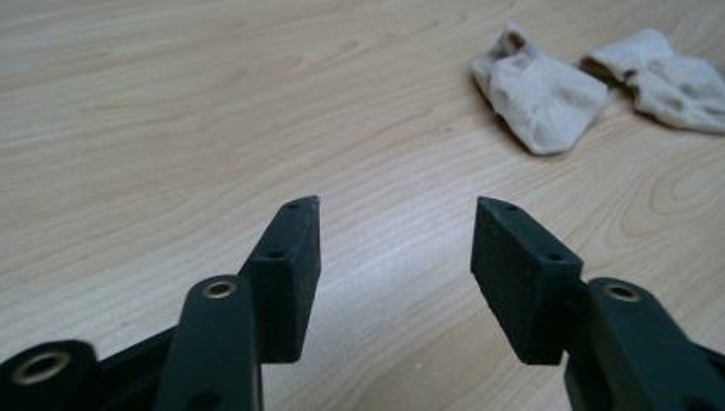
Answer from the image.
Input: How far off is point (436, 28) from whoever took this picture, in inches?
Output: 12.5
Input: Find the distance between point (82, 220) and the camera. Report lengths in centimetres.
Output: 17.2
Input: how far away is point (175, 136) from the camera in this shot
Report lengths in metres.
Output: 0.211
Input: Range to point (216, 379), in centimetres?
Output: 5.0
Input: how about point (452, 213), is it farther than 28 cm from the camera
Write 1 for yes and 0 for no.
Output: 0
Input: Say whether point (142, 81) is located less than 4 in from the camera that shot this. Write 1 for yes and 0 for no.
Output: 0
